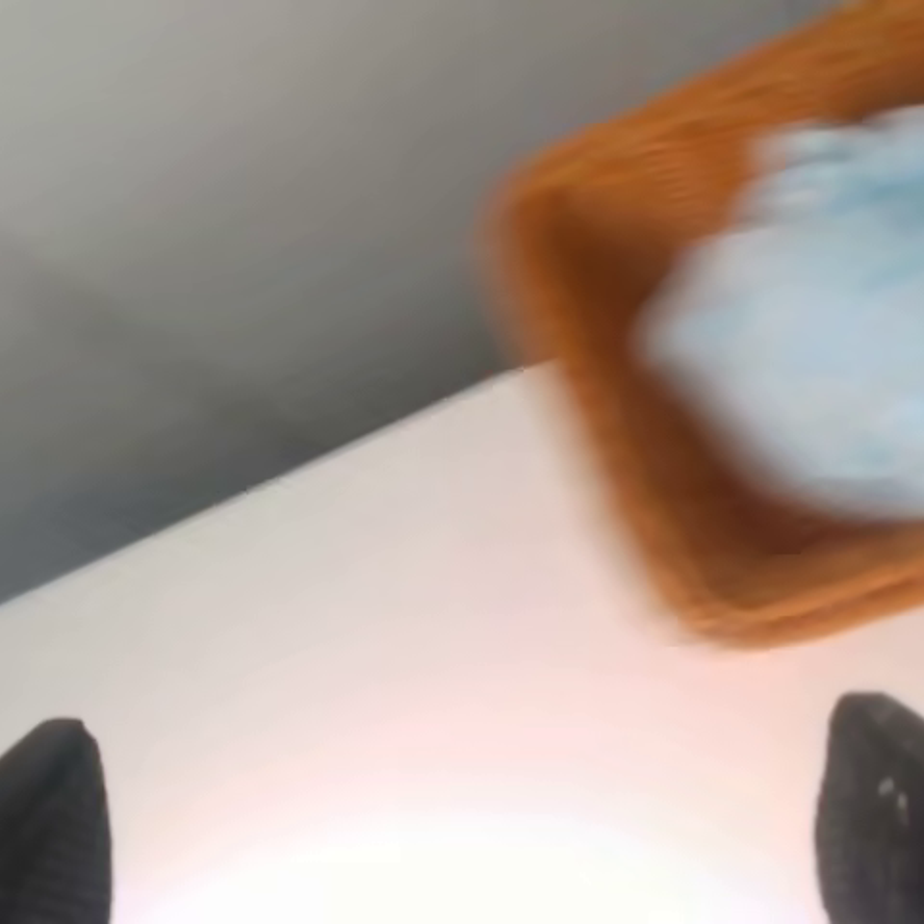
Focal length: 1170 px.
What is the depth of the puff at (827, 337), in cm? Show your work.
Physical size ≈ 14.1 cm
Endpoints: (827, 122), (827, 511)
Size in the image = 511 - 122 = 389 px
Depth = focal length × physical size / size in the image = 1170 × 14.1 / 389 = 42.4 cm
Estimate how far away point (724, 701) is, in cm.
44.3
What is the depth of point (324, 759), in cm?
49.7
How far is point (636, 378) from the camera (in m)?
0.449
